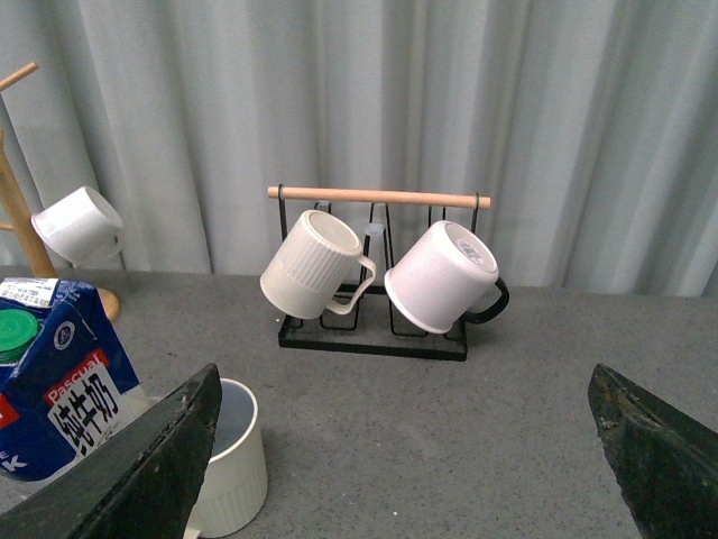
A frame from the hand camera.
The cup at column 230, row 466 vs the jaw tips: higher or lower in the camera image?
lower
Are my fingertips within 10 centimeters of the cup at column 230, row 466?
no
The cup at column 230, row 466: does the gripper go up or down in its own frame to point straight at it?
down
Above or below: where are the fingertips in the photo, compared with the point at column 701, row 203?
below
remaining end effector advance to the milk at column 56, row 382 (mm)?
approximately 86 millimeters
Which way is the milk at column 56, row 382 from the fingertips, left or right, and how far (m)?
left 0.157 meters
